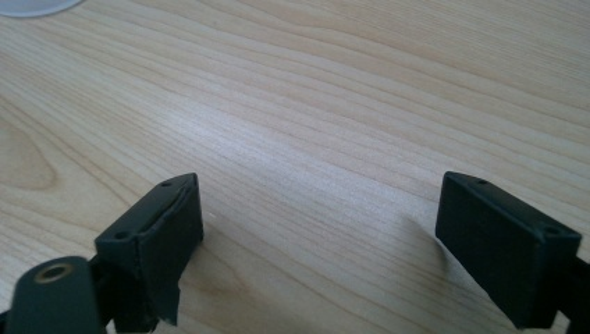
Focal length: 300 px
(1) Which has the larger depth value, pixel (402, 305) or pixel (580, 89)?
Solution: From the camera's viewpoint, the farther of pixel (402, 305) and pixel (580, 89) is pixel (580, 89).
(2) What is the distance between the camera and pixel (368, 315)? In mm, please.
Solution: In camera coordinates, pixel (368, 315) has a depth of 94 millimetres.
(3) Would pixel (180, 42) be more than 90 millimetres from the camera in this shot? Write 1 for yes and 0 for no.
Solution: 1
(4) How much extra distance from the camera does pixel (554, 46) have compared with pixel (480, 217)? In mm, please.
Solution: Relative to the camera, pixel (554, 46) is deeper than pixel (480, 217) by 86 millimetres.
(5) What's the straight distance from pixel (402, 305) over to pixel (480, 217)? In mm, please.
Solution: Pixel (402, 305) and pixel (480, 217) sit about 41 millimetres from each other.
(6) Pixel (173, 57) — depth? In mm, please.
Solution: Pixel (173, 57) sits 144 millimetres from the camera.
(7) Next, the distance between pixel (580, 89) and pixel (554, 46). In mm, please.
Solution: The direct distance between pixel (580, 89) and pixel (554, 46) works out to 30 millimetres.
